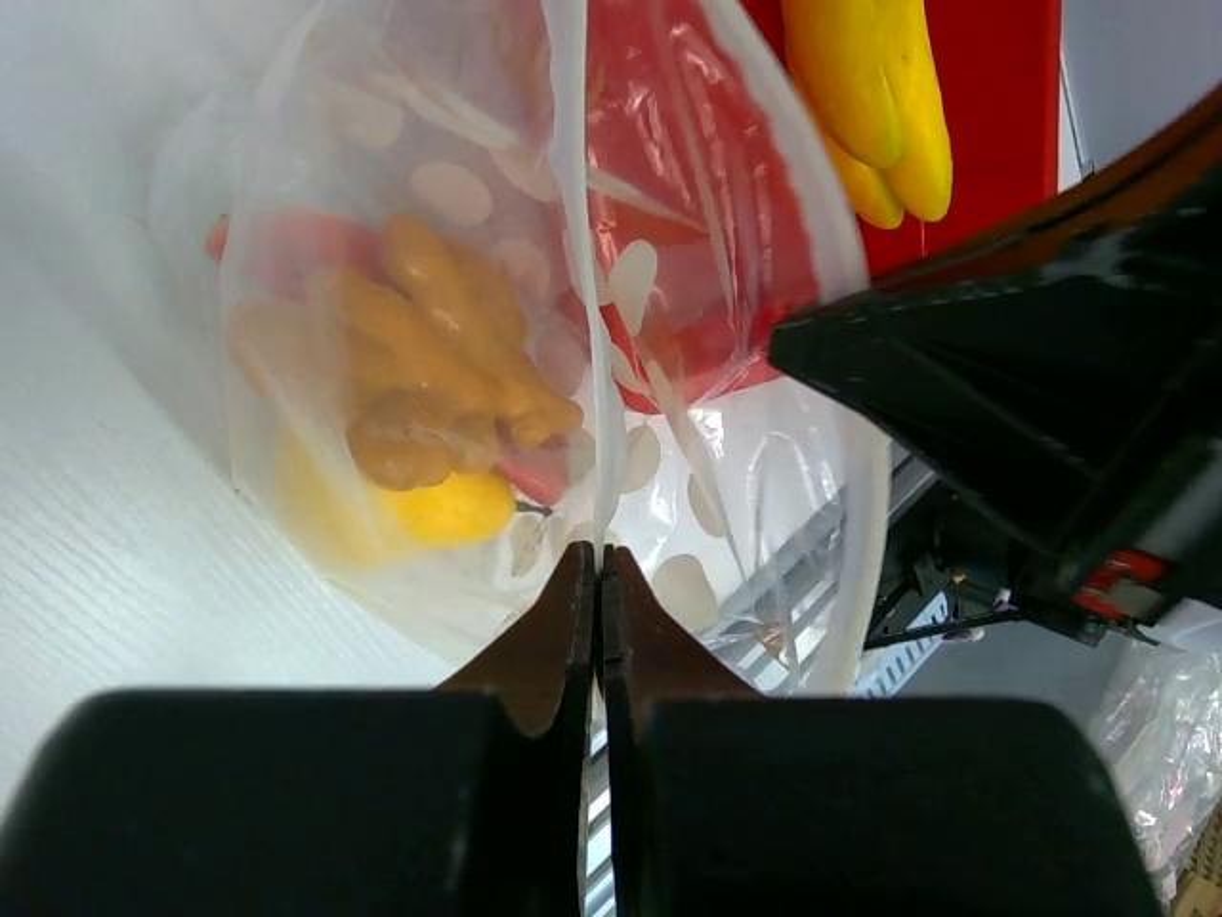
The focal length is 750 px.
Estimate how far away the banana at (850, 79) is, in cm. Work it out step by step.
Real size ≈ 3.5 cm
Edge pixels: (809, 89), (882, 73)
Apparent size = √((882 − 809)² + (89 − 73)²) = 75 px
Distance = focal length × real size ÷ apparent size = 750 × 3.5 ÷ 75 = 35.0 cm
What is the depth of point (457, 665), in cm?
36.2
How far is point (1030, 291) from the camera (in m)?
0.131
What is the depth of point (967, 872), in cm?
2.9
